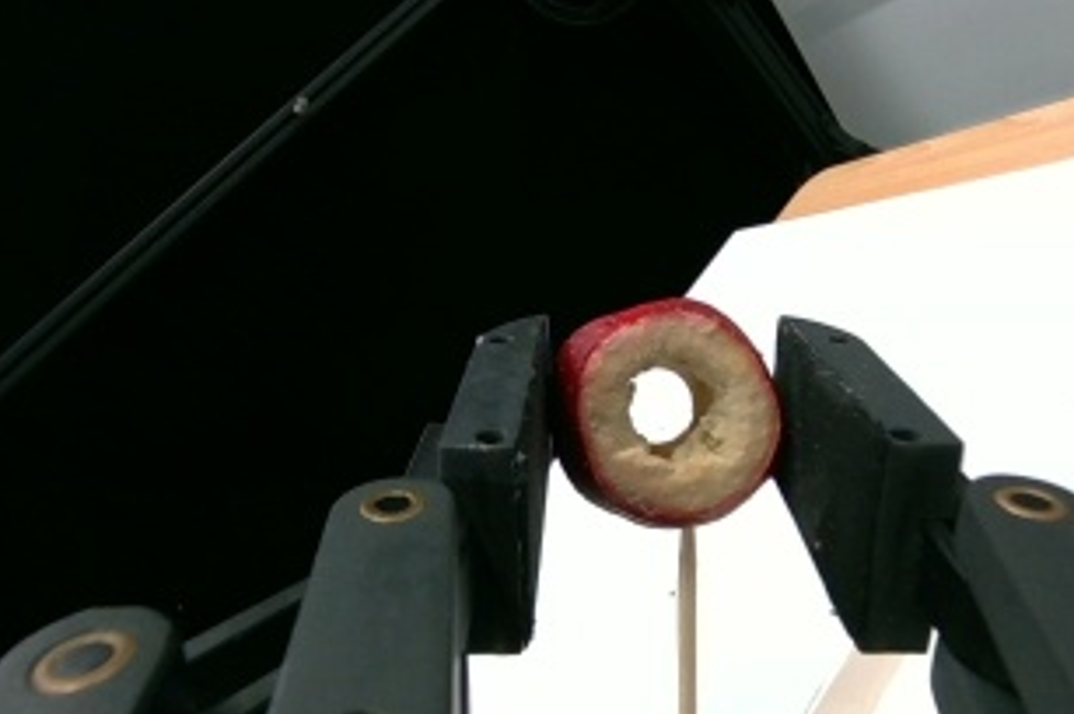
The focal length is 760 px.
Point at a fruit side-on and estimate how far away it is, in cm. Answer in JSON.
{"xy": [676, 481], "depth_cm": 8.1}
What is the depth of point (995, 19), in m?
1.49
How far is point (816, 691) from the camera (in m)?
0.27
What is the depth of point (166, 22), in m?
1.10
